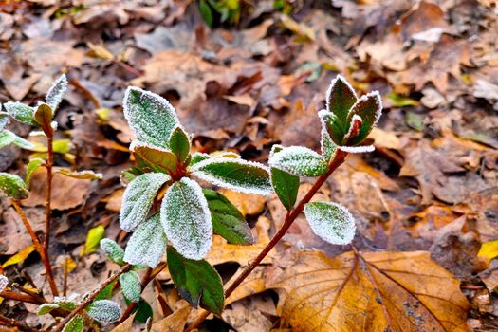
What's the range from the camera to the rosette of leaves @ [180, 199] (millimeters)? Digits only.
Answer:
219
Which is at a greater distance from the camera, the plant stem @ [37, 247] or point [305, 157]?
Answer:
plant stem @ [37, 247]
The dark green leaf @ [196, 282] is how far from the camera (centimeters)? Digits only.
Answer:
23.8
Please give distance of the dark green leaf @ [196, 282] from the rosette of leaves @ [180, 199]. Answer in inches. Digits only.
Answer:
1.6
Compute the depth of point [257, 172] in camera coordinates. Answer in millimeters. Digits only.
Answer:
224
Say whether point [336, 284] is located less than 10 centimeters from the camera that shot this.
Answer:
no
